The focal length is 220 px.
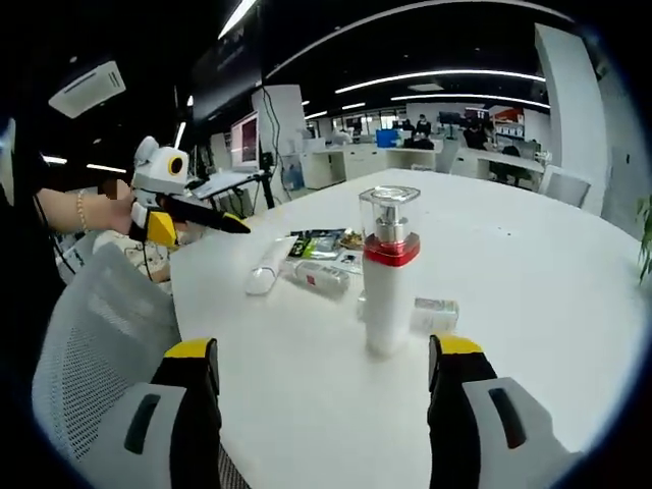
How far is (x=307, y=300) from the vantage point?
307mm

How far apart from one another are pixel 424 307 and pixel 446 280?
0.101 metres

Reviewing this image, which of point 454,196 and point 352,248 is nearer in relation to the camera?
point 352,248

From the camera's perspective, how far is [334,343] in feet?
0.755

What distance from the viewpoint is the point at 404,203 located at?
0.449ft

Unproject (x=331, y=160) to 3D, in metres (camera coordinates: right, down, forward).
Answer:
(0.162, -1.618, 3.894)

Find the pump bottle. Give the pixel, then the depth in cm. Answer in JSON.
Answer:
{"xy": [390, 270], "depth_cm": 14.9}

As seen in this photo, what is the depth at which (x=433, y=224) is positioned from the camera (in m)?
0.453

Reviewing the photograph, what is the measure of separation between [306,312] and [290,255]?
0.168 m

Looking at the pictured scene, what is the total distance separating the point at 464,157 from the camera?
1725 millimetres

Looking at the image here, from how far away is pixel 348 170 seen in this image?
121.26 inches

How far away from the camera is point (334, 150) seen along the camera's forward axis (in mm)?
3272

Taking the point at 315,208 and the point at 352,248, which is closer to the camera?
the point at 352,248

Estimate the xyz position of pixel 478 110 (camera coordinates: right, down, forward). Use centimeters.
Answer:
(347.8, -302.1, 316.2)

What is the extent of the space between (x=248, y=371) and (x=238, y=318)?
0.099 m

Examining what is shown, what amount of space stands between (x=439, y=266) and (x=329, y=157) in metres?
3.939

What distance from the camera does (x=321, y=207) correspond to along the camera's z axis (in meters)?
0.681

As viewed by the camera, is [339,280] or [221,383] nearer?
[221,383]

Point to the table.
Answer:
(530, 295)
